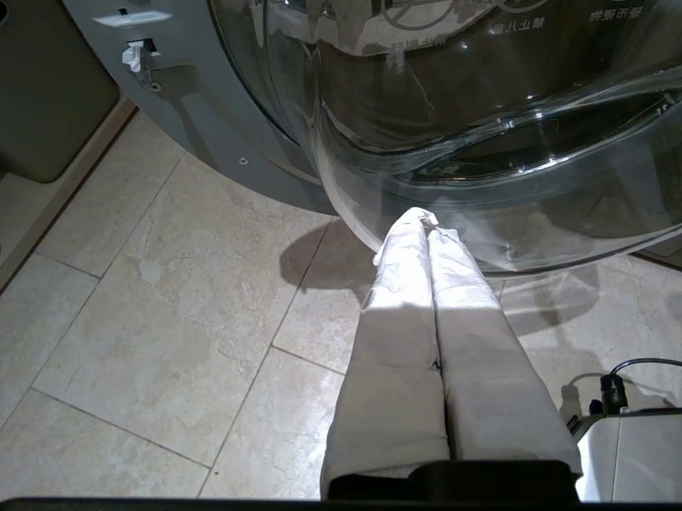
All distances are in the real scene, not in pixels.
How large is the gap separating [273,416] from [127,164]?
0.581 metres

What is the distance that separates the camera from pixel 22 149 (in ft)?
2.708

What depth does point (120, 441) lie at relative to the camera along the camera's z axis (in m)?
0.750

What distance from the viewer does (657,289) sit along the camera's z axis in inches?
30.20

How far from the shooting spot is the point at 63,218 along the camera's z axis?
3.024ft

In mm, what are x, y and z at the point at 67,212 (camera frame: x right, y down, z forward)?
(-516, -81, 927)

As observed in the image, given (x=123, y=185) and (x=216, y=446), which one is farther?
(x=123, y=185)

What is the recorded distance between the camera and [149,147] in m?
0.973

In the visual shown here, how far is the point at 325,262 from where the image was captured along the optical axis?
33.17 inches

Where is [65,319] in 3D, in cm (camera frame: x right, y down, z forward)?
(-47.3, 11.2, 84.0)

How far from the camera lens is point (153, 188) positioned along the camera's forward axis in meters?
0.935

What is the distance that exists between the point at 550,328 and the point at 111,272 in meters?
0.782

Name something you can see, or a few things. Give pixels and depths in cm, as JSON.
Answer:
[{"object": "grey bin", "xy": [14, 106], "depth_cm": 78.5}]

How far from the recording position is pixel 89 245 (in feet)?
2.931

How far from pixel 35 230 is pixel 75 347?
0.771 ft

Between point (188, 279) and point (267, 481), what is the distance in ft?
1.207
